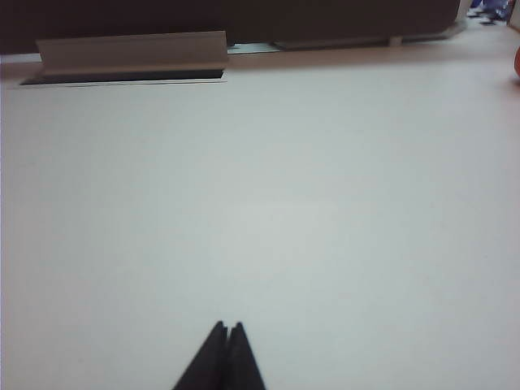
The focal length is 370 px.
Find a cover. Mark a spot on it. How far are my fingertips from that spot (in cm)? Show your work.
Where the fingertips would meet: pixel (230, 337), depth ≈ 9.6 cm
Cover: pixel (133, 49), depth ≈ 70.6 cm
Forward = object depth - fingertip depth = 70.6 - 9.6 = 61.0 cm
Right of the fingertips ≈ -24.0 cm
Down from the fingertips ≈ -31.1 cm
Total distance = sqrt(forward^2 + right^2 + down^2) = sqrt(61.0^2 + (-24.0)^2 + (-31.1)^2) = 72.6 cm
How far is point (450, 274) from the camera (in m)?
0.27
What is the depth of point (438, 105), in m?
0.50
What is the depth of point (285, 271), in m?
0.28
